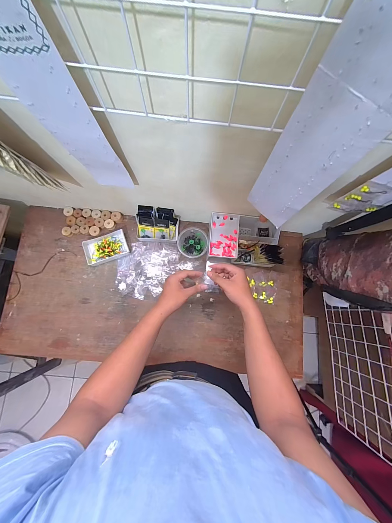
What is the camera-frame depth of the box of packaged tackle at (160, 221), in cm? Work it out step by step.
Edges: (136, 223), (179, 223)
Real size across the line of sight ≈ 14.3 cm
Apparent size = 179 - 136 = 43 px
Focal length ≈ 210 px
Distance = focal length * real size / apparent size = 210 * 14.3 / 43 = 69.8 cm
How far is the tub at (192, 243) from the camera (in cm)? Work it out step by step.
Edges: (193, 227), (193, 258)
Real size across the line of sight ≈ 10.7 cm
Apparent size = 258 - 227 = 31 px
Distance = focal length * real size / apparent size = 210 * 10.7 / 31 = 72.5 cm
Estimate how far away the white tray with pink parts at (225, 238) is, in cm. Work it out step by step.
Edges: (225, 213), (222, 258)
Real size across the line of sight ≈ 14.5 cm
Apparent size = sqrt((225 - 222)^2 + (258 - 213)^2) = 45 px
Distance = focal length * real size / apparent size = 210 * 14.5 / 45 = 67.7 cm
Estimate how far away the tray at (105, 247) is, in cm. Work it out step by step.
Edges: (84, 255), (126, 241)
Real size across the line of sight ≈ 15.0 cm
Apparent size = sqrt((126 - 84)^2 + (255 - 241)^2) = 44 px
Distance = focal length * real size / apparent size = 210 * 15.0 / 44 = 71.6 cm
